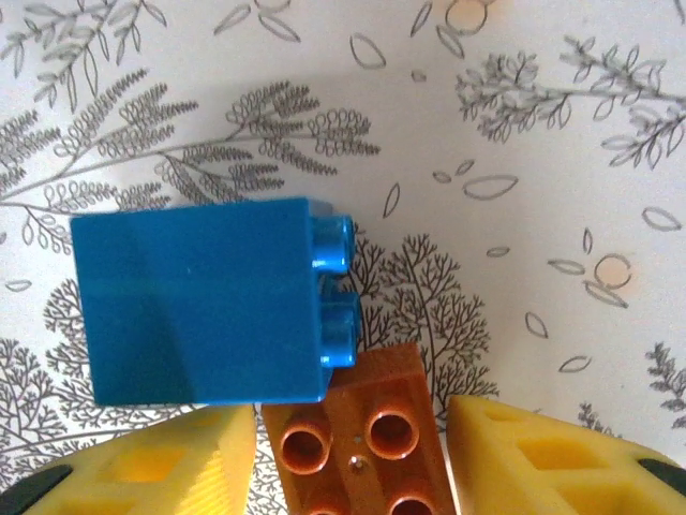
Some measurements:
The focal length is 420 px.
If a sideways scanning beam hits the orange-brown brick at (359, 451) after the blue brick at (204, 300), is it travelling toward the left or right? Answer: right
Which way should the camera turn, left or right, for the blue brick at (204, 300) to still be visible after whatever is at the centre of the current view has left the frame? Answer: left
